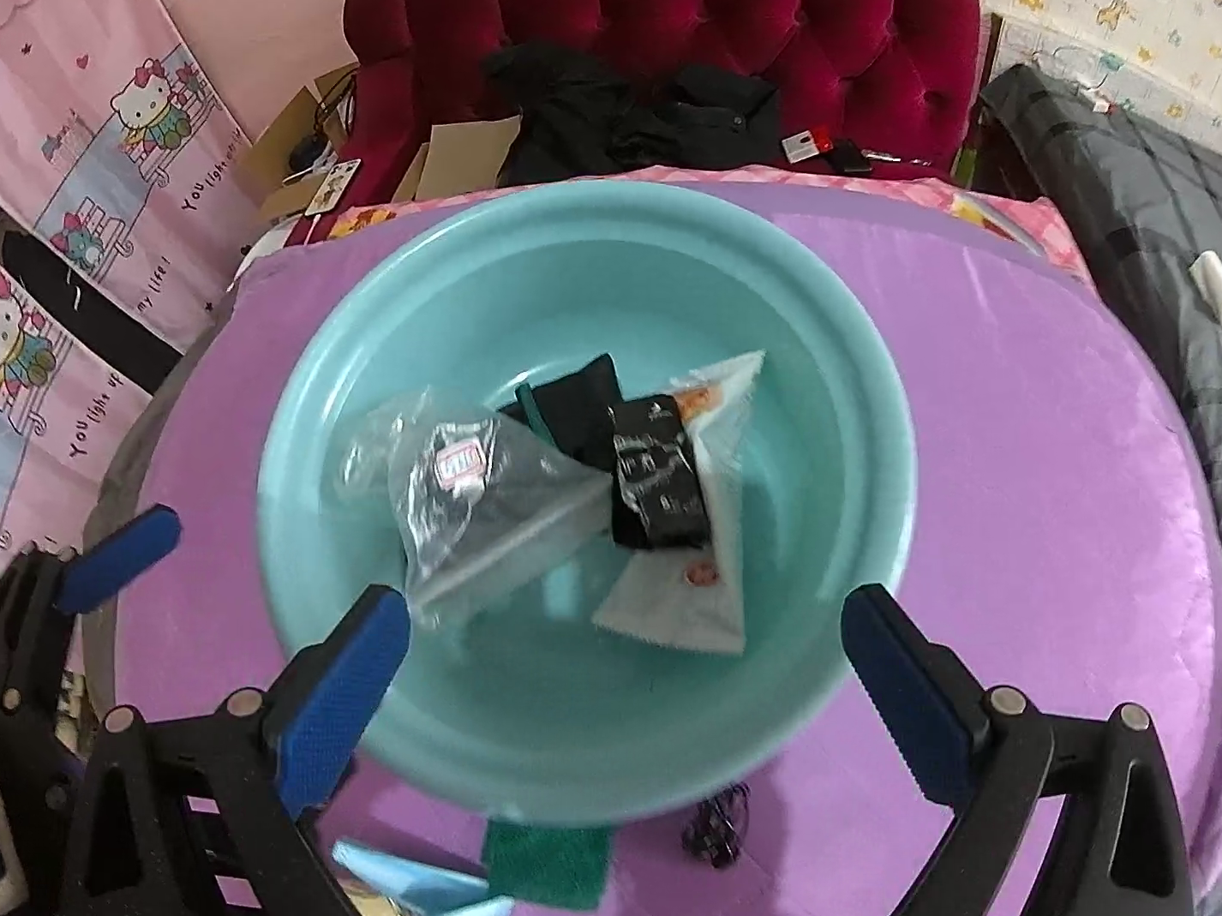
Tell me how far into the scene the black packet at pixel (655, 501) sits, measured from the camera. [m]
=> 0.21 m
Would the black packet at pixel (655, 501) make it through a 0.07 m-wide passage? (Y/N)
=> Y
